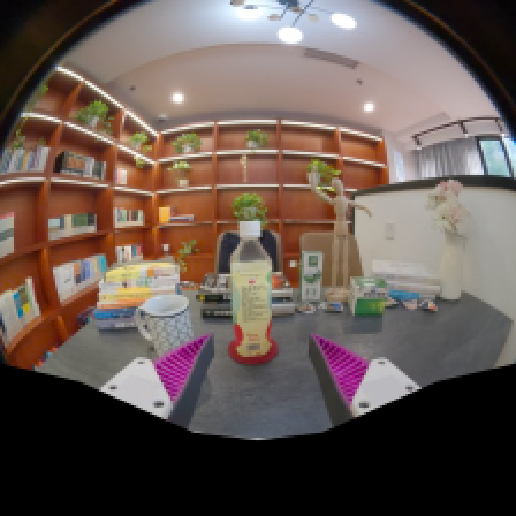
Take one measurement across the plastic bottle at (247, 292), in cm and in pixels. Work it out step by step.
Actual size ≈ 5.3 cm
Endpoints: (231, 292), (270, 292)
Apparent size = 270 - 231 = 39 px
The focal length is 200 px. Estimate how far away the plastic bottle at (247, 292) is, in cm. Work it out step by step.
Depth = focal length · actual size / apparent size = 200 · 5.3 / 39 = 27.2 cm
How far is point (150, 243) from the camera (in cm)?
239.2
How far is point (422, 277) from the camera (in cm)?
42.8
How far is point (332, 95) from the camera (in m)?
1.616
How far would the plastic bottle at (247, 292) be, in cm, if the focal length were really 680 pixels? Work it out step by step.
Depth = focal length · actual size / apparent size = 680 · 5.3 / 39 = 92.4 cm
